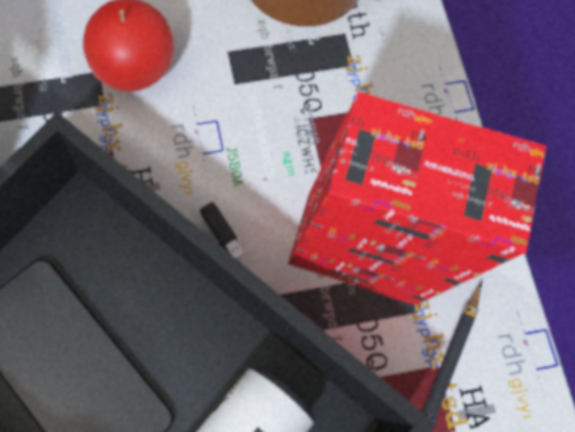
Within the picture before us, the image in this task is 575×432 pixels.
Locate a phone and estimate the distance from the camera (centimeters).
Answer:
(69, 374), 40.0 centimeters

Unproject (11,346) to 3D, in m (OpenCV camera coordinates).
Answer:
(-0.188, 0.089, 0.400)

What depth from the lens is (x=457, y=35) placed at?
162.5cm

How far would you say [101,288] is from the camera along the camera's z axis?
428 mm

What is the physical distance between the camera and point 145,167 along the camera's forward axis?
462 mm

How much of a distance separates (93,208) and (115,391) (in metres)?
0.135

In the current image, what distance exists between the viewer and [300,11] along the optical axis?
49.6 cm

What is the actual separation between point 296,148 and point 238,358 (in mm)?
167

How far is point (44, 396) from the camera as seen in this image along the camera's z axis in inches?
15.48

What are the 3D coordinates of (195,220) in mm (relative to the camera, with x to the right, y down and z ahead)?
(-69, 4, 455)

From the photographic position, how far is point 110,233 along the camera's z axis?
0.440m

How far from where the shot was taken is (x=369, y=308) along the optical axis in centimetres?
45.2

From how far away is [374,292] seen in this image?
17.94 inches

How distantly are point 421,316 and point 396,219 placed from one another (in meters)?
0.165
